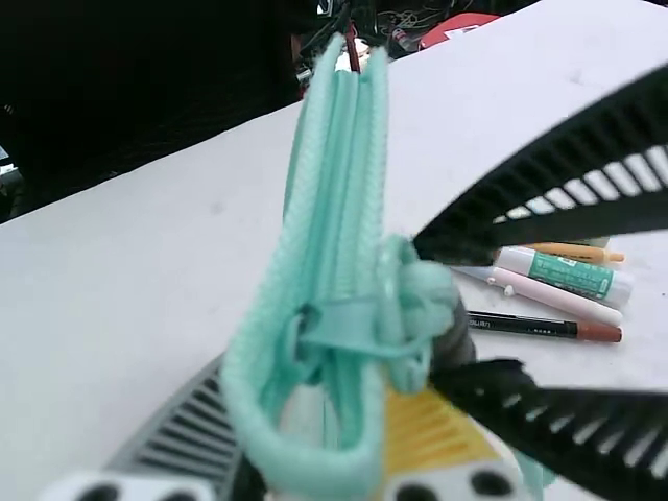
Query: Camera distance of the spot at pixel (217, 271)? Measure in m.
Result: Its depth is about 0.347m.
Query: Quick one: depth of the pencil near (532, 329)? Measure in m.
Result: Around 0.276m.
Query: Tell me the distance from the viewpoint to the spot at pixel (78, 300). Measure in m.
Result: That's 0.344m.
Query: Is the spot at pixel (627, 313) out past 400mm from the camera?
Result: Nope
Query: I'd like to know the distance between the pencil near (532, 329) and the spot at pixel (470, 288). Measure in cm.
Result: About 4.7cm, straight-line.
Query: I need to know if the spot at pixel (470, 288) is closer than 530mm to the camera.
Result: Yep
